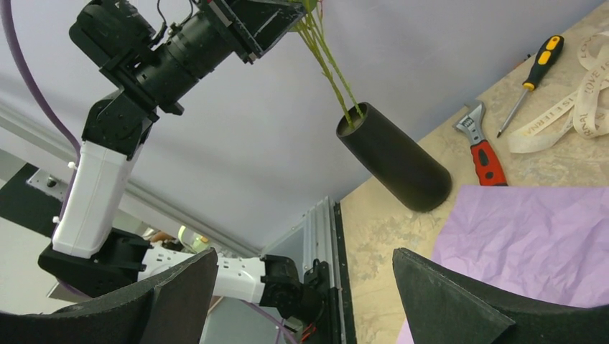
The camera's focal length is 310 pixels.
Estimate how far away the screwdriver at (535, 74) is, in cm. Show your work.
Actual size ≈ 19.4 cm
Endpoints: (497, 136), (559, 35)
Size in pixels = √((559 - 497)² + (136 - 35)²) = 119 px
Depth = focal length × actual size / size in pixels = 310 × 19.4 / 119 = 50.5 cm
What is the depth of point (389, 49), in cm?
59.2
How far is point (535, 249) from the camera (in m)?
0.377
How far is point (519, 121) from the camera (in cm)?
50.9
